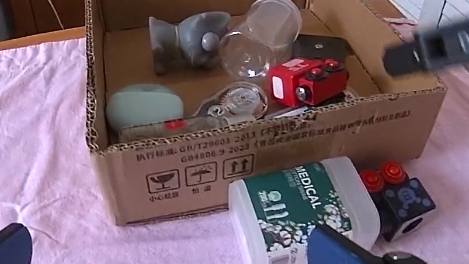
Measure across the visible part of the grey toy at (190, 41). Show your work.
Physical span ~ 6.0 cm
Endpoints: (150, 46), (220, 39)
Apparent span = sqrt((220 - 150)**2 + (46 - 39)**2) = 70 px
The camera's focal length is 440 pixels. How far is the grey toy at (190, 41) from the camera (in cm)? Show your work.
Distance = focal length * physical span / apparent span = 440 * 6.0 / 70 = 37.7 cm
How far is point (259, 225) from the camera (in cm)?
24.5
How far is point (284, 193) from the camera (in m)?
0.260
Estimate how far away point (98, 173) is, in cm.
25.5
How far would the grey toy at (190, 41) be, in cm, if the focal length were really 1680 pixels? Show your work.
Distance = focal length * physical span / apparent span = 1680 * 6.0 / 70 = 144.0 cm
